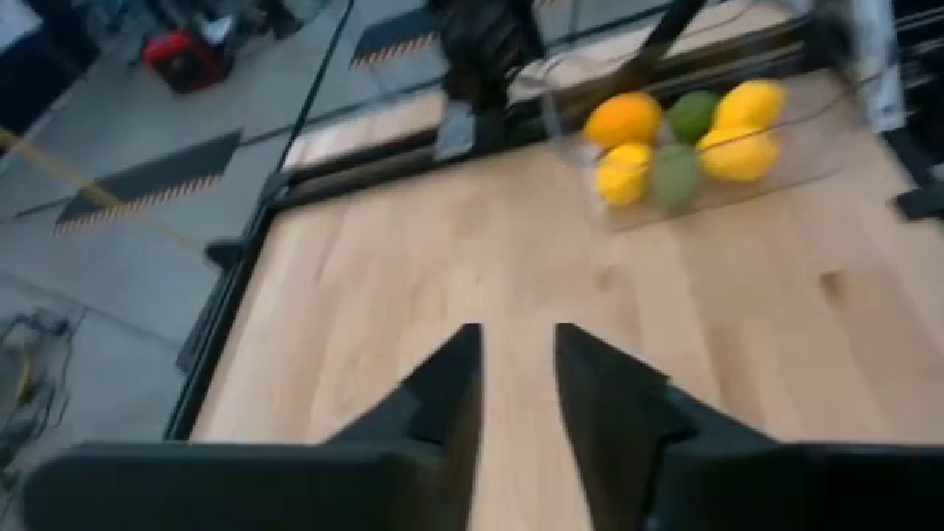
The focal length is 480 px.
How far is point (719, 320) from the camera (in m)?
0.393
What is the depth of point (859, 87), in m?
0.448
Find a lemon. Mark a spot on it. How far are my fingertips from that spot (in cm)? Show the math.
Where the fingertips would meet: at (520, 353), depth ≈ 11.0 cm
Lemon: at (739, 149), depth ≈ 43.5 cm
Forward = object depth - fingertip depth = 43.5 - 11.0 = 32.5 cm
Right of the fingertips ≈ 23.1 cm
Down from the fingertips ≈ -12.9 cm
Distance = √(forward² + right² + down²) = √(32.5² + 23.1² + (-12.9)²) = 41.9 cm
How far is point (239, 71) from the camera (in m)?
3.827
